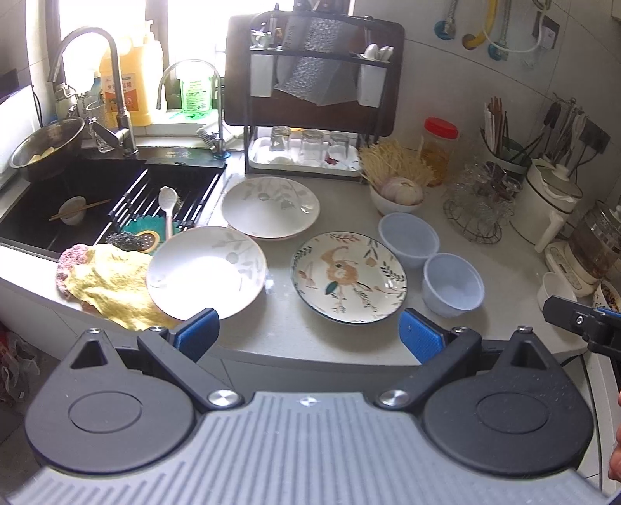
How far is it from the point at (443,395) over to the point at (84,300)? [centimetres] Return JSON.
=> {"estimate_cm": 50.2}
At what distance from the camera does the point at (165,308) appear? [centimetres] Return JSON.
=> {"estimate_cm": 35.6}
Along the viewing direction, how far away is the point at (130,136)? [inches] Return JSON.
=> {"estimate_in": 25.9}
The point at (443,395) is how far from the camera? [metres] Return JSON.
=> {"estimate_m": 0.056}
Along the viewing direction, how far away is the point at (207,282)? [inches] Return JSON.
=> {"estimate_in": 17.1}
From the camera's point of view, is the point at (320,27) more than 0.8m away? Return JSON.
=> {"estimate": false}
